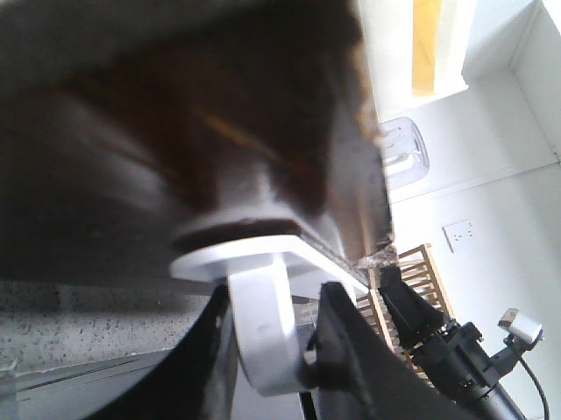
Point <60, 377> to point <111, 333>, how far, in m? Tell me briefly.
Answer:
The distance from point <60, 377> to point <111, 333> is 0.052 m.
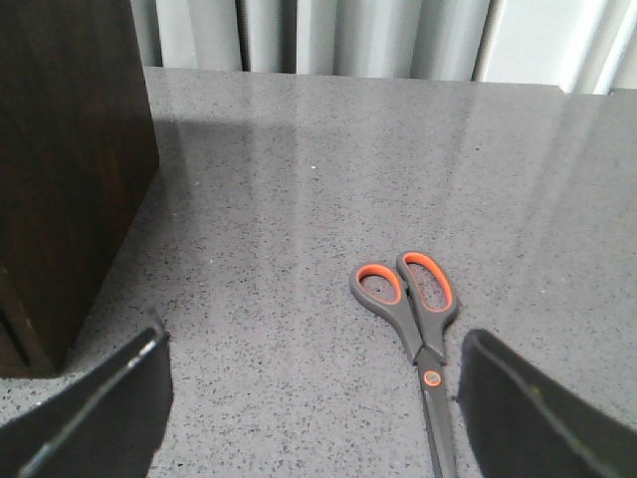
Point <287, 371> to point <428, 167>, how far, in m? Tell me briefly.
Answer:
The distance from point <287, 371> to point <428, 167> is 0.290 m.
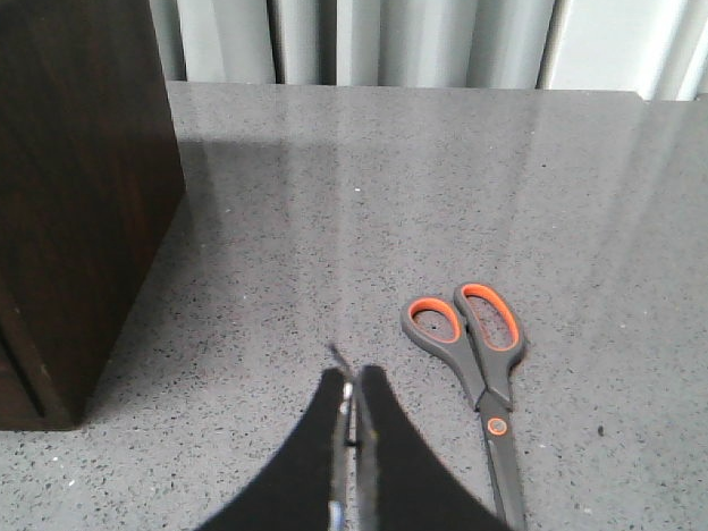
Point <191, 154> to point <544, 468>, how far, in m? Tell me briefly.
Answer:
The distance from point <191, 154> to point <544, 468> is 0.427 m.
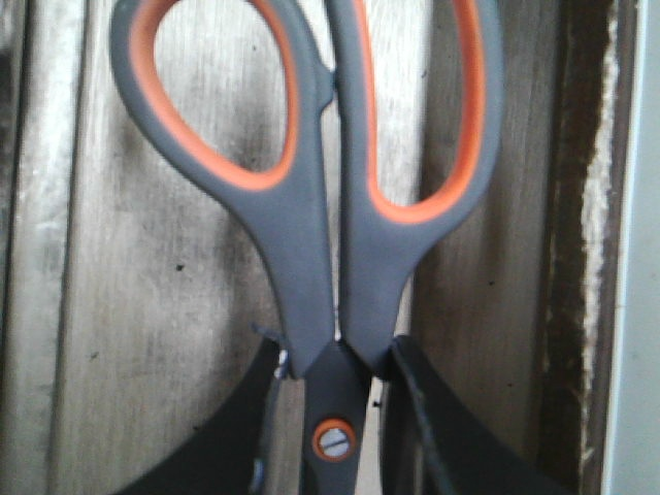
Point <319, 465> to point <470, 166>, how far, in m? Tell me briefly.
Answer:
The distance from point <319, 465> to point <470, 166> is 0.069 m.
